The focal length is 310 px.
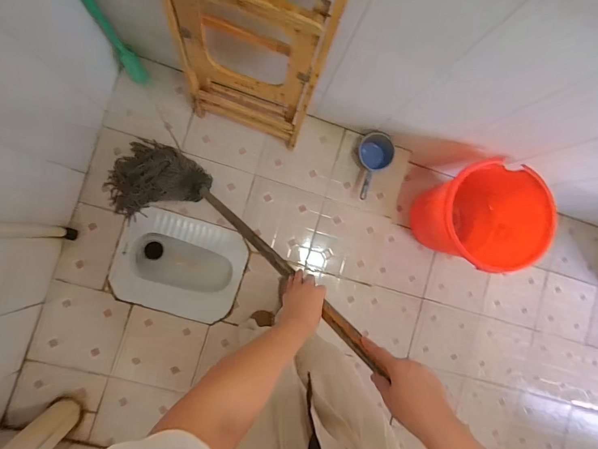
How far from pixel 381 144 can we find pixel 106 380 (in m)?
1.393

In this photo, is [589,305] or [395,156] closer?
[395,156]

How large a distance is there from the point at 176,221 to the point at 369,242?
0.805 metres

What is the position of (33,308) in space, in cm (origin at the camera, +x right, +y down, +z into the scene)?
(-93.9, 29.6, 110.4)

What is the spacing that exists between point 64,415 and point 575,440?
7.308 feet

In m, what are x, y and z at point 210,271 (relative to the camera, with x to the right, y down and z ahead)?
(-0.356, 0.190, 1.260)

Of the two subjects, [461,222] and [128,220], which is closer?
[128,220]

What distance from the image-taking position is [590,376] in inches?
61.06

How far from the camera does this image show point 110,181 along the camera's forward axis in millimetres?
1168

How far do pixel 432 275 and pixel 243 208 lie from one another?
3.007 ft

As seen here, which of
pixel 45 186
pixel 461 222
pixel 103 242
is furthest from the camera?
pixel 461 222

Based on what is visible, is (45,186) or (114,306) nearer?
(45,186)

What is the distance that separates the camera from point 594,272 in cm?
154.1

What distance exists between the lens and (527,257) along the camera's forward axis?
1.272 metres

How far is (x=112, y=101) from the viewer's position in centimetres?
116.1

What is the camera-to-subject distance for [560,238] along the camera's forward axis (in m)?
1.528

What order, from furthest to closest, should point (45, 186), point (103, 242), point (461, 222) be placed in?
point (461, 222) > point (103, 242) > point (45, 186)

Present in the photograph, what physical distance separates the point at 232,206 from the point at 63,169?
1.934ft

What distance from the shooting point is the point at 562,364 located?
1534 millimetres

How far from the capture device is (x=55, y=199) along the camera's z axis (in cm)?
108.7

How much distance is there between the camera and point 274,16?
25.61 inches

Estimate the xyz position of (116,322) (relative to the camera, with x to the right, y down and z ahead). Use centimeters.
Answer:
(-70.0, 37.5, 119.8)

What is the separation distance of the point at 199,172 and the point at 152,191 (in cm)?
19.0
